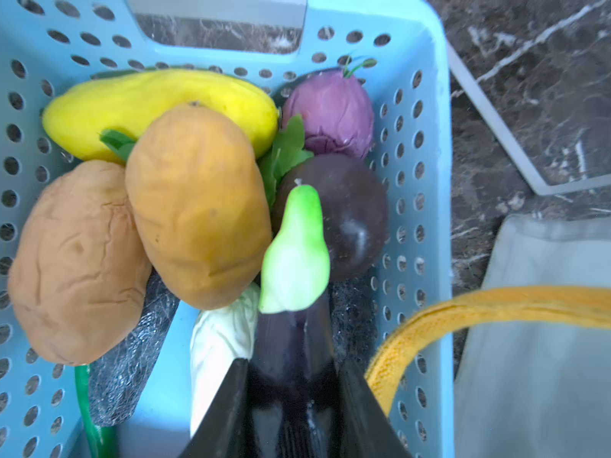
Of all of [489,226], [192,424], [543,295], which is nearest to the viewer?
[543,295]

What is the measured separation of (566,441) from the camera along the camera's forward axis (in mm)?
117

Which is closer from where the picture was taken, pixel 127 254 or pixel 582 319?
pixel 582 319

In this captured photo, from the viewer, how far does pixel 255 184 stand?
0.11 m

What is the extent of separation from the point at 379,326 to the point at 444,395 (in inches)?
1.93

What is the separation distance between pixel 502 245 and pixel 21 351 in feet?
1.03

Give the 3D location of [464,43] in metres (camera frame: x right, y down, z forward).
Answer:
(0.132, -0.145, 0.223)

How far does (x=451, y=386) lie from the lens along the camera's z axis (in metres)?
0.12

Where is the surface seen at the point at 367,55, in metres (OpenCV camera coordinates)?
(0.033, -0.087, 0.140)

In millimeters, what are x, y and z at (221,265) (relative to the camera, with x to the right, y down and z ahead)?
(-35, 14, 103)

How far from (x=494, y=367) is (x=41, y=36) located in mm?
325

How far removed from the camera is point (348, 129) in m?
0.14

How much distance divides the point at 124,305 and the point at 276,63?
141 millimetres

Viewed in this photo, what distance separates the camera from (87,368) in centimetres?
14.8

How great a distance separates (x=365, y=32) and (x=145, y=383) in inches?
8.61

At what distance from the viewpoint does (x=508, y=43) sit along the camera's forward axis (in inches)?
9.03

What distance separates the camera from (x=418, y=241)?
0.421ft

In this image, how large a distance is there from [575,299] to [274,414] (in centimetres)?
8.9

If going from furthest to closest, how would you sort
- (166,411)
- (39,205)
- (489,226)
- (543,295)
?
1. (489,226)
2. (166,411)
3. (39,205)
4. (543,295)

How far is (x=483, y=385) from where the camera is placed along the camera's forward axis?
188 millimetres

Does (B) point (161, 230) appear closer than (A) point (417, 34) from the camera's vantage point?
Yes

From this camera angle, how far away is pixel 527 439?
0.451ft

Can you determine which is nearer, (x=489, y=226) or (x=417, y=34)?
(x=417, y=34)
